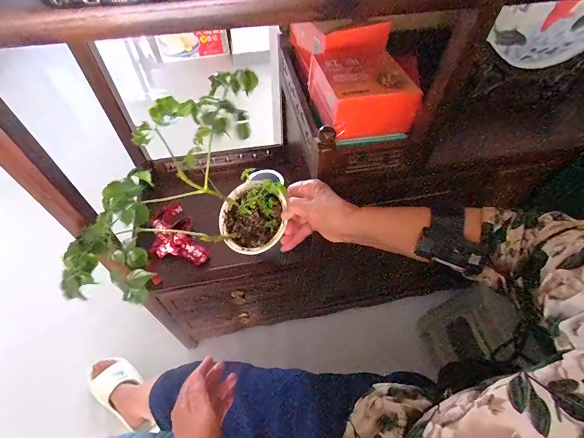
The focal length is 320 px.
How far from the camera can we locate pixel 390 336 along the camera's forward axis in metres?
1.015

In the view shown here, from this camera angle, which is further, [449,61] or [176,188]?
[176,188]

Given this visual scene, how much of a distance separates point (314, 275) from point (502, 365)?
462mm

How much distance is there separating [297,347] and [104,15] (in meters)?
1.040

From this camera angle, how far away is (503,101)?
64.8 cm

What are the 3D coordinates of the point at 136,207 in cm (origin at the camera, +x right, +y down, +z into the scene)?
(-19.8, -1.5, 40.5)

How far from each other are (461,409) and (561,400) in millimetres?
61

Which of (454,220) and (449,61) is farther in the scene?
(449,61)

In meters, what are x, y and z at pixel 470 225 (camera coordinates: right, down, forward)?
(0.206, 0.007, 0.368)

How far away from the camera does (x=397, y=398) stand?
0.380 m

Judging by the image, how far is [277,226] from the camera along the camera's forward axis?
0.449m

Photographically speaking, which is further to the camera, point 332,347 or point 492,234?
point 332,347

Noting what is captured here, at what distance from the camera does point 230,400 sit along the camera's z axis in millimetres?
448

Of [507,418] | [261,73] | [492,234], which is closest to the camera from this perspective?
[507,418]

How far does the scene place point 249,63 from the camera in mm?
1964

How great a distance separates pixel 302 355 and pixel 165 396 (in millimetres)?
548

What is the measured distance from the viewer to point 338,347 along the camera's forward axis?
1072 millimetres

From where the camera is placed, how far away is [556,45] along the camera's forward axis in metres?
0.585

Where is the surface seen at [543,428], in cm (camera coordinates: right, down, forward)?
(15.0, 12.6, 19.1)

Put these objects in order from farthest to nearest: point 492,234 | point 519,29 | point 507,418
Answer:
point 519,29 → point 492,234 → point 507,418

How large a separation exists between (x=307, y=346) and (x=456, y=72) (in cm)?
89.9

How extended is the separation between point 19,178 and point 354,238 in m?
0.402

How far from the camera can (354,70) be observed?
18.39 inches
